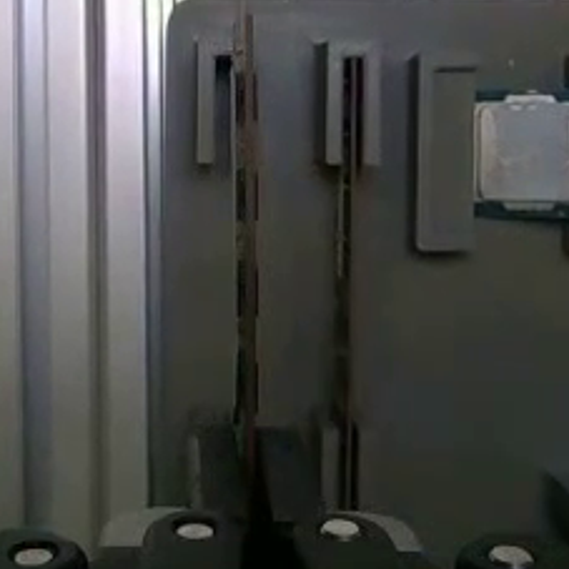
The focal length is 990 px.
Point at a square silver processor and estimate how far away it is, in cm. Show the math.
Pixel: (532, 139)
Edges: (533, 93), (533, 211)
Span in pixels = 211 - 93 = 118 px
Real span ~ 3.4 cm
Distance = focal length * real span / span in pixels = 990 * 3.4 / 118 = 28.5 cm
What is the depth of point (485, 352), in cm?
29.6
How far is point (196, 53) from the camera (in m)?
0.292
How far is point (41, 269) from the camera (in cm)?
30.3
